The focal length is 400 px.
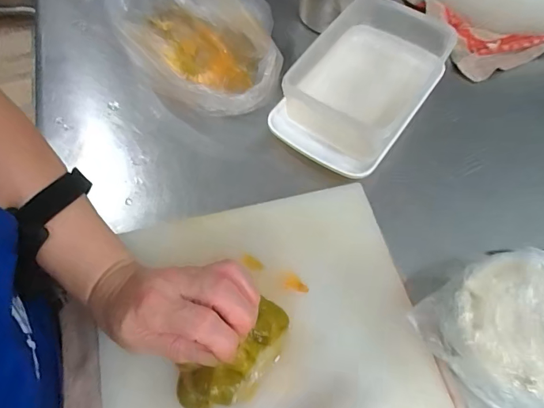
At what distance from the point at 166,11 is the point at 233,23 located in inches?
5.90

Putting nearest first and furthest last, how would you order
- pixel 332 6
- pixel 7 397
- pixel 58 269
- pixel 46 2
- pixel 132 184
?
pixel 7 397 < pixel 58 269 < pixel 132 184 < pixel 332 6 < pixel 46 2

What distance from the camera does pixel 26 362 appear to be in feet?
0.809

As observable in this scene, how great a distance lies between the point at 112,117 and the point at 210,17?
17.5 cm

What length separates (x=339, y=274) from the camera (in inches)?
14.42

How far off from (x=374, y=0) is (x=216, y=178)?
0.912 ft

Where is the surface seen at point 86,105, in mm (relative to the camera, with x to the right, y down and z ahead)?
(-237, -126, 497)

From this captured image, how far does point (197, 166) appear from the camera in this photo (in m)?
0.456

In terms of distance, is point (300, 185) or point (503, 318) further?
point (300, 185)

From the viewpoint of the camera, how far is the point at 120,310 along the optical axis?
0.270 metres

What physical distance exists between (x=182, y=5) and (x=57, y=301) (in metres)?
0.401

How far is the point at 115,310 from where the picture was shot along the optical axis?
0.272m

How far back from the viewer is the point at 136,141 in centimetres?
45.7

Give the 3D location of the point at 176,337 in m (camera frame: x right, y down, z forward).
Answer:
(-0.066, 0.092, 0.269)

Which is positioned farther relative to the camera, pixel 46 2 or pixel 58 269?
pixel 46 2

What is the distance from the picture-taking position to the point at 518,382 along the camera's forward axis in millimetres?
283

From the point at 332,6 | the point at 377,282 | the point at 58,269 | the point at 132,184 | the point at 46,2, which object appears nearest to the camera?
the point at 58,269

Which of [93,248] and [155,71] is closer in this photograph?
[93,248]

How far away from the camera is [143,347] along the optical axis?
0.908ft

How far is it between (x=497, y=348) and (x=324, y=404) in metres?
0.137

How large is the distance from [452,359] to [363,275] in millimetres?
93

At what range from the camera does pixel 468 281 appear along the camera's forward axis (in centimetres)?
32.4

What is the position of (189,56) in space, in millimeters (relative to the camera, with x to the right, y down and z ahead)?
(-110, -196, 524)
